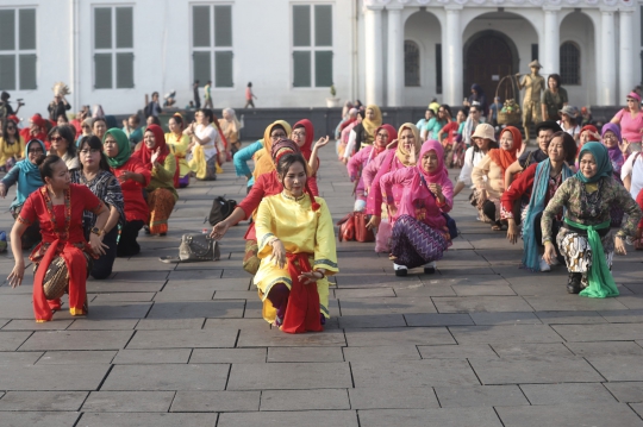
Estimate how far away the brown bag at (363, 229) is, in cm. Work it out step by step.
Edge pixels: (361, 212), (363, 242)
Actual span ≈ 30.5 cm
Apparent span = √((363 - 361)² + (242 - 212)²) = 30 px
Focal length ≈ 1120 px
Distance from the camera = focal length · actual span / apparent span = 1120 · 30.5 / 30 = 1138.7 cm
